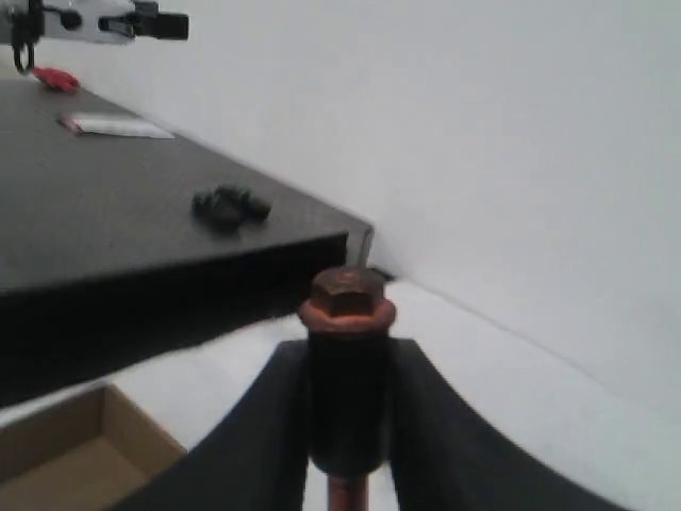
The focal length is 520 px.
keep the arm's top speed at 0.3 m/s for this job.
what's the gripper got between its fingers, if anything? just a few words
a copper-coloured bolt with a black sleeve

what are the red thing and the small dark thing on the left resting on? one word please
table

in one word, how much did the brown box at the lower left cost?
unknown

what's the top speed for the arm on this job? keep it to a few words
0.3 m/s

What's the z-distance of the black sleeve at (x=346, y=427) from the camera, in centimetres?
10.6 cm

Nearer to camera: pixel (x=609, y=136), or the copper bolt at (x=346, y=303)?
the copper bolt at (x=346, y=303)

